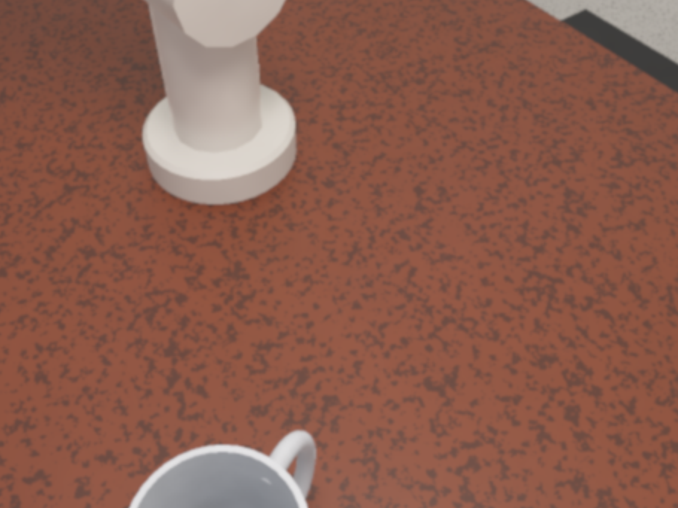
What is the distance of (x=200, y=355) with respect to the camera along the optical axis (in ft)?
1.708

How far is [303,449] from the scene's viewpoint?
0.384m

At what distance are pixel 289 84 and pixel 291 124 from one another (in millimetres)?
102

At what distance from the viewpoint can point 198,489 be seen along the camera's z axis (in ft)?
1.240

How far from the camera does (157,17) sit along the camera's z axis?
51.8 centimetres

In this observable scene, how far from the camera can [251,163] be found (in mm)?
591

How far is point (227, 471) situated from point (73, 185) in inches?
13.47

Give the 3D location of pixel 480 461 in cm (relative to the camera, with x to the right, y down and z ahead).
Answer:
(8.4, 12.3, 47.6)

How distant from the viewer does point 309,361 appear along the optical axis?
51.9 centimetres

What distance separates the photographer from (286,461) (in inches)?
14.56

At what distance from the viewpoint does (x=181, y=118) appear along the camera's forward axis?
1.913ft

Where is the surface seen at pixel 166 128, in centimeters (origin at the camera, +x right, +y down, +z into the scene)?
(-14.0, -10.1, 61.7)

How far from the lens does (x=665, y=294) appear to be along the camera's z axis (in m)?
0.558

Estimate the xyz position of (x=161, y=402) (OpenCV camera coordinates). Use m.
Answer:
(-0.115, 0.096, 0.497)
